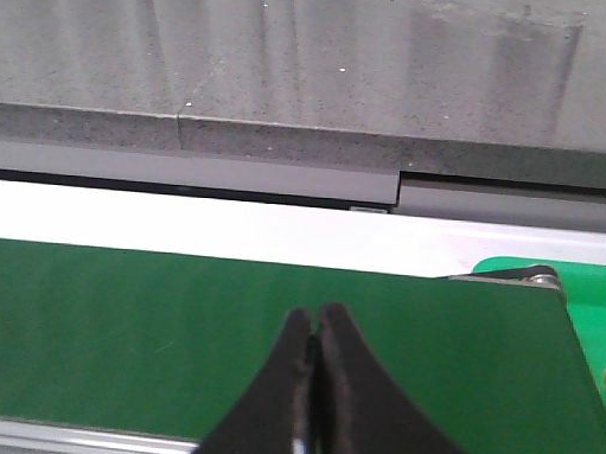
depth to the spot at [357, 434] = 7.2 centimeters
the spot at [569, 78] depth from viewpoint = 68.4 centimeters
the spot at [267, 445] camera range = 7.0 centimeters
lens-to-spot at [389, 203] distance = 61.0 centimeters
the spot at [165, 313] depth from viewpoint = 38.4 centimeters
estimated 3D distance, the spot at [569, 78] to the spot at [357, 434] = 71.5 centimeters
